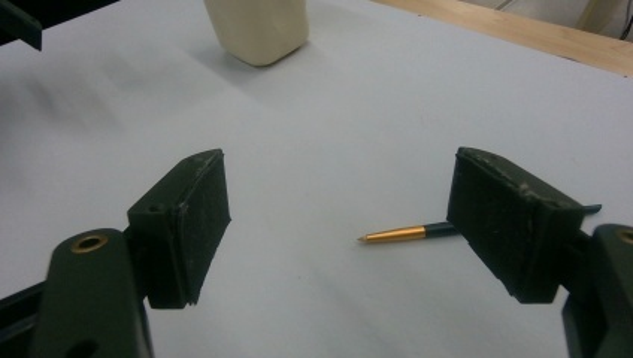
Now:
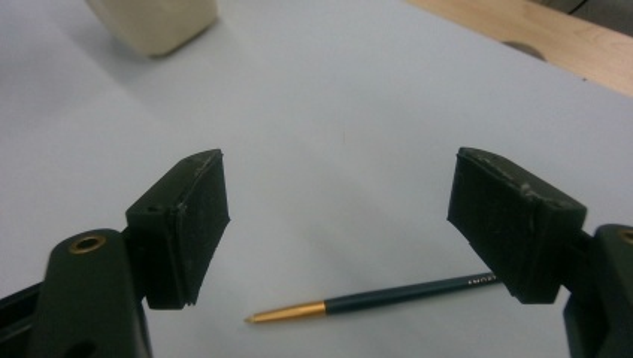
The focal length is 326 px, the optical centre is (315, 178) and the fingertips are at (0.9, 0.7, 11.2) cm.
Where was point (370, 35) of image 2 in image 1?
[435, 50]
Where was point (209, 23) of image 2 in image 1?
[302, 43]
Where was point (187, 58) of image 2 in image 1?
[285, 68]
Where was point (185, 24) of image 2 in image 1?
[287, 41]
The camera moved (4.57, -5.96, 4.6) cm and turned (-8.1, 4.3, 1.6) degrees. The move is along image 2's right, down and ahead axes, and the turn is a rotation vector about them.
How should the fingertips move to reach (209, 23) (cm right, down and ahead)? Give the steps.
In image 1: (302, 43)
Lens distortion: small
Without the rotation = (302, 43) rotated by (8.1, -4.3, -1.6) degrees = (271, -15)
Shift in x = 271 - 209 = 62 px
Pixels from centre = 271 - 315 = -44 px
Depth = (focal length * move right - pixels from centre * move ahead) / shift = (326 * 4.57 - (-44) * 4.6) / 62 = (1489.82 - (-202.4)) / 62 = 1692.22 / 62 = 27.3 cm
Right of the camera: about -9.0 cm
Down from the camera: about -13.2 cm
From the fingertips = (right, down, depth) - fingertips = (-9.0, -13.2, 27.3) - (0.9, 0.7, 11.2) = (-9.9, -13.9, 16.1) cm
Between the fingers? no
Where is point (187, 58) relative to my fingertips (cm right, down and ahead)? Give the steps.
In image 1: (285, 68)
Lens distortion: small
Without the rotation = (285, 68) rotated by (8.1, -4.3, -1.6) degrees = (253, 14)
Shift in x = 253 - 187 = 66 px
Pixels from centre = 253 - 315 = -62 px
Depth = (focal length * move right - pixels from centre * move ahead) / shift = (326 * 4.57 - (-62) * 4.6) / 66 = (1489.82 - (-285.2)) / 66 = 1775.02 / 66 = 26.9 cm
Right of the camera = (x - centre x) * depth / focal length = (187 - 315) * 26.9 / 326 = -10.6 cm
Down from the camera = (y - centre y) * depth / focal length = (58 - 178) * 26.9 / 326 = -9.9 cm
From the fingertips = (right, down, depth) - fingertips = (-10.6, -9.9, 26.9) - (0.9, 0.7, 11.2) = (-11.5, -10.6, 15.7) cm
Between the fingers? no
